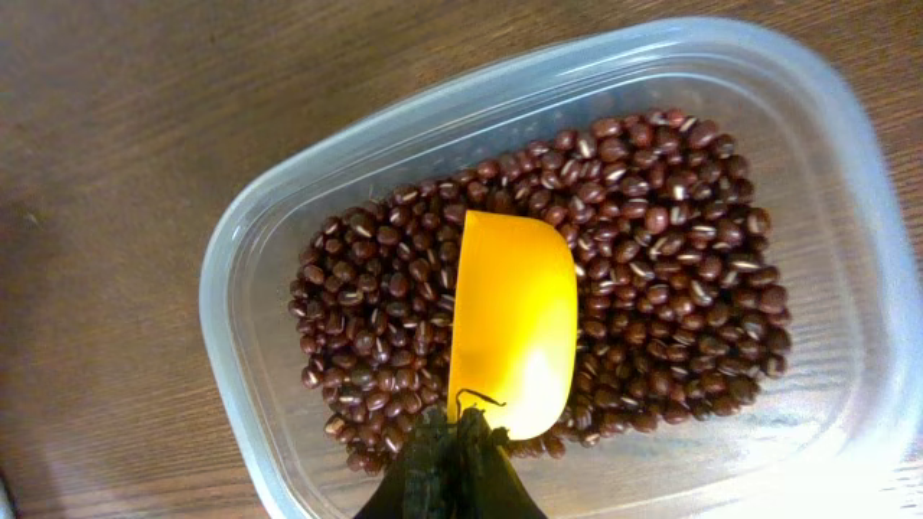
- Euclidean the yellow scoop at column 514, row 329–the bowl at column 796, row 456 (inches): 5.4
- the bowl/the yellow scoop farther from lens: bowl
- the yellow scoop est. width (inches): 1.2
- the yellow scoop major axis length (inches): 2.1
